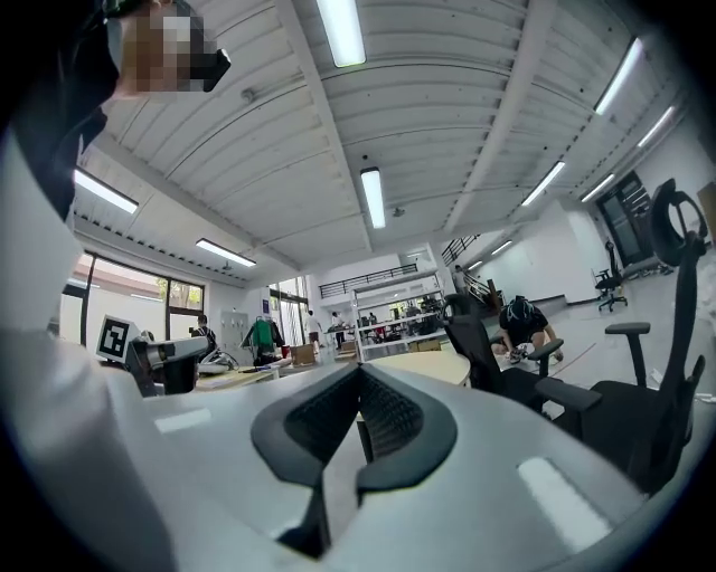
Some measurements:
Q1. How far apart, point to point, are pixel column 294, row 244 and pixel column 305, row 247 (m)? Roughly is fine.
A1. 0.3 m.

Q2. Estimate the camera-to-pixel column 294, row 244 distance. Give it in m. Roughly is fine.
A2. 3.2 m.

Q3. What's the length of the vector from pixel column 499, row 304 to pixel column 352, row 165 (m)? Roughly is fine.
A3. 5.9 m.

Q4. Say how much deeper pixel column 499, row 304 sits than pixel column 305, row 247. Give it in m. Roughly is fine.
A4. 1.3 m.

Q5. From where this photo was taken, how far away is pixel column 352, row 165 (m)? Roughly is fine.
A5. 1.8 m.

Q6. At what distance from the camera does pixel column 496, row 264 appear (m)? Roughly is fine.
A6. 5.1 m.

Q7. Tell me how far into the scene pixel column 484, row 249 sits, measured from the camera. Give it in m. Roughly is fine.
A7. 4.8 m.

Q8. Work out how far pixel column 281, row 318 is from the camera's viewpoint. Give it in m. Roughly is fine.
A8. 5.3 m.

